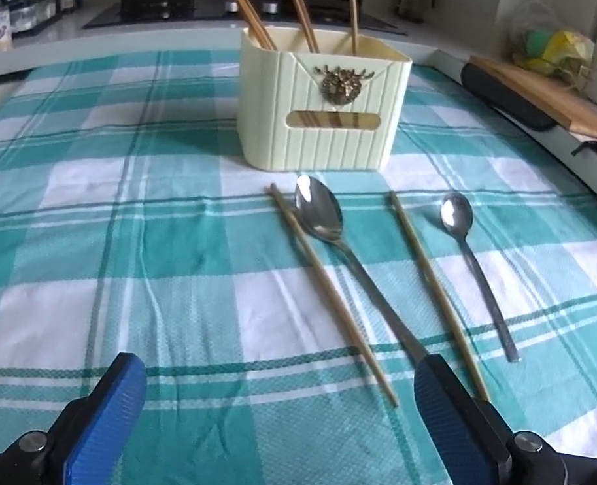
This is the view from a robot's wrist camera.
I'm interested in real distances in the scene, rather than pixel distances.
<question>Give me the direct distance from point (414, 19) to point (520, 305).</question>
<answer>Best guess: 48 inches.</answer>
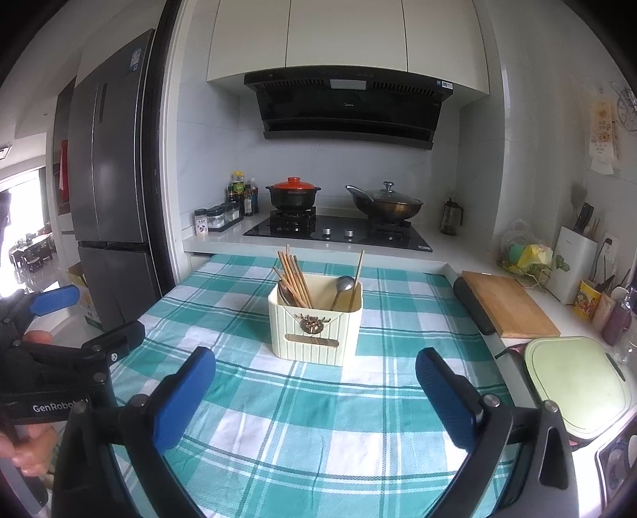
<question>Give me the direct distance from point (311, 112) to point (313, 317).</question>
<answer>Best guess: 42 inches.</answer>
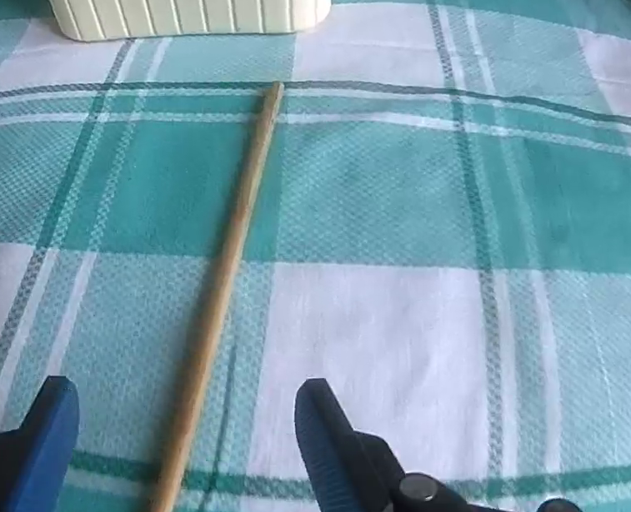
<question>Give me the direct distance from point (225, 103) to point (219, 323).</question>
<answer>Best guess: 4 inches.</answer>
